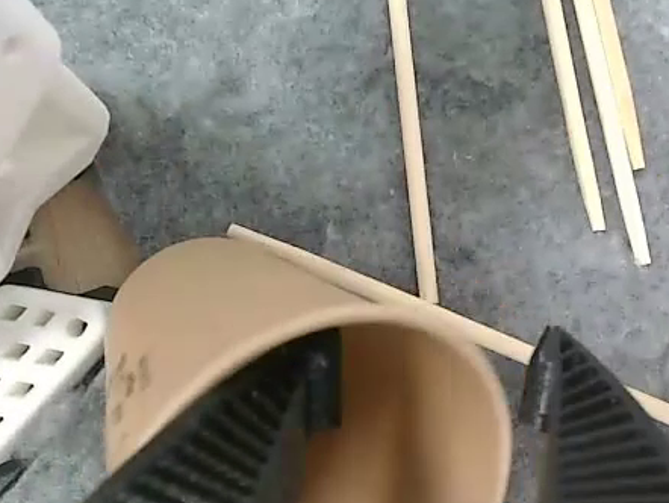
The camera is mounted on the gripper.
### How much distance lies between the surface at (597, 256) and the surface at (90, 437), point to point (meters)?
That's roughly 0.157 m.

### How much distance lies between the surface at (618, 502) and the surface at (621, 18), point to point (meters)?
That's roughly 0.177 m.

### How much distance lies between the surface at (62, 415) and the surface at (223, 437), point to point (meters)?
That's roughly 0.118 m.

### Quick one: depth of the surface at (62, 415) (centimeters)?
Maybe 19.8 cm.

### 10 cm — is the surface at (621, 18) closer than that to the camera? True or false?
False.

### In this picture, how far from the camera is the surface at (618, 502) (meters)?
Roughly 0.087 m from the viewpoint.

